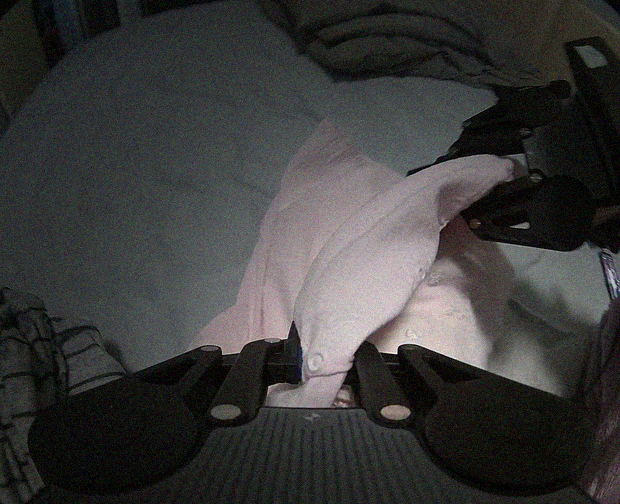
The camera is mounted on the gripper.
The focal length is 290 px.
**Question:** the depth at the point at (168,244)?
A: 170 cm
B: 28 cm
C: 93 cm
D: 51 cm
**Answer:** B

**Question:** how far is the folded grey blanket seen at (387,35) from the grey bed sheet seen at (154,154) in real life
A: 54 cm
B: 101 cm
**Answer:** A

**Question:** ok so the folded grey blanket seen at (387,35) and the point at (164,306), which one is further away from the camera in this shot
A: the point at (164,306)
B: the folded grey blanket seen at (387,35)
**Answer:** B

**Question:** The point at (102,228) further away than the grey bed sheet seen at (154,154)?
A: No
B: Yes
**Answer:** A

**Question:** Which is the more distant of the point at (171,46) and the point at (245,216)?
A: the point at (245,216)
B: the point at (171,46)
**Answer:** B

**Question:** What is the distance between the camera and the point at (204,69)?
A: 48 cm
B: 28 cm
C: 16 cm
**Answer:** A

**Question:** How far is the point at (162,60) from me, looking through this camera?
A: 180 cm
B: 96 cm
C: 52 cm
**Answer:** C

